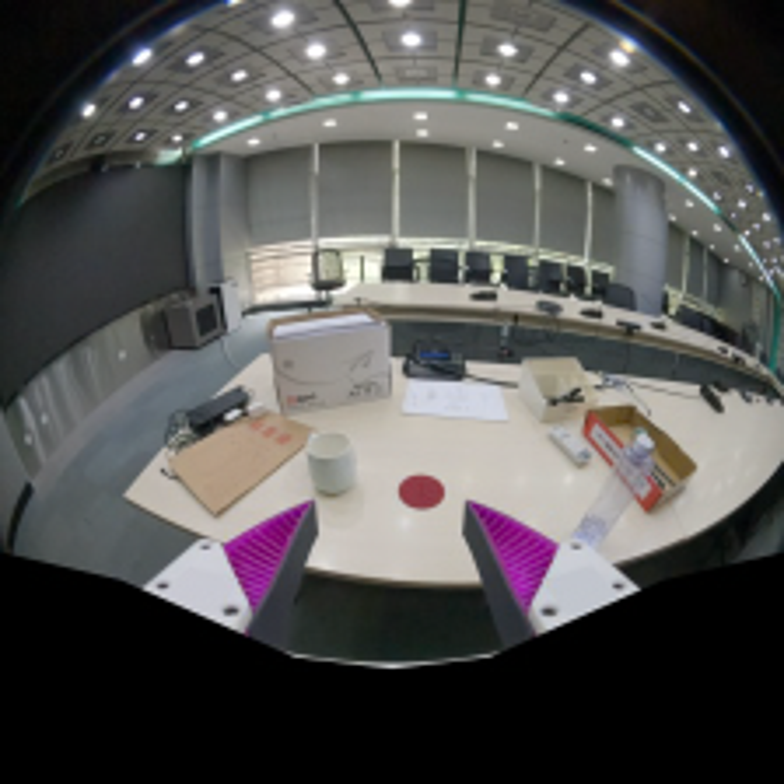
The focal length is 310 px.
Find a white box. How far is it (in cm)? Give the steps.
Position in the image: (337, 358)
Opposite edges: (276, 367), (387, 352)
Size in pixels = √((387 − 276)² + (367 − 352)²) = 112 px
Actual size ≈ 29.5 cm
Distance = focal length × actual size ÷ size in pixels = 310 × 29.5 ÷ 112 = 81.7 cm
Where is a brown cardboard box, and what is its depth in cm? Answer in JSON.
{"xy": [600, 425], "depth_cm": 64.7}
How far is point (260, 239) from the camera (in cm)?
463.5
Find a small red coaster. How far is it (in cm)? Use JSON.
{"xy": [414, 491], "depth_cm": 57.6}
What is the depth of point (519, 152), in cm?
371.2
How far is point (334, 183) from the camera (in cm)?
431.5
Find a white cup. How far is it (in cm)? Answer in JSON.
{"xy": [330, 474], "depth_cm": 53.0}
